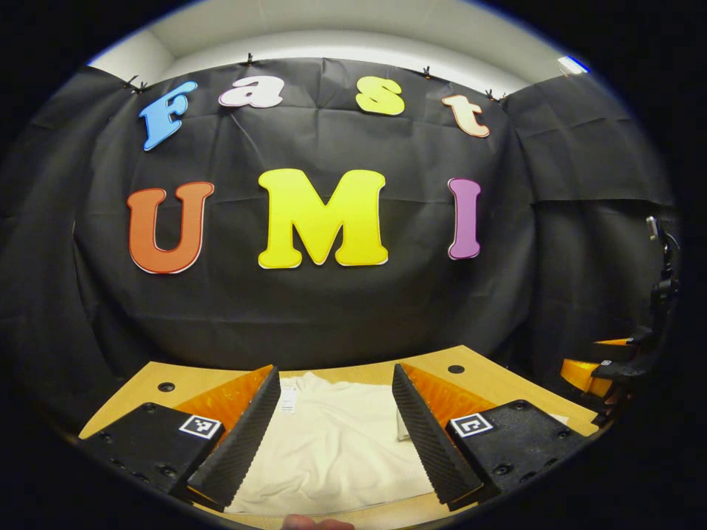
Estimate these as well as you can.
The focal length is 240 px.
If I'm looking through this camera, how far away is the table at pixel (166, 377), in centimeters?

40.8 cm

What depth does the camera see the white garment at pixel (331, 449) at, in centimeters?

27.7 cm

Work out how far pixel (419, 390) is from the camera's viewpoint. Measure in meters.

0.100 m

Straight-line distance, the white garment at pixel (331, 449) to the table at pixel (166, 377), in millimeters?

483 mm

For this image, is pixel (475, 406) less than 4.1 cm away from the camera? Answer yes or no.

no

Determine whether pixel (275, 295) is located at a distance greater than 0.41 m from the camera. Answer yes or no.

yes

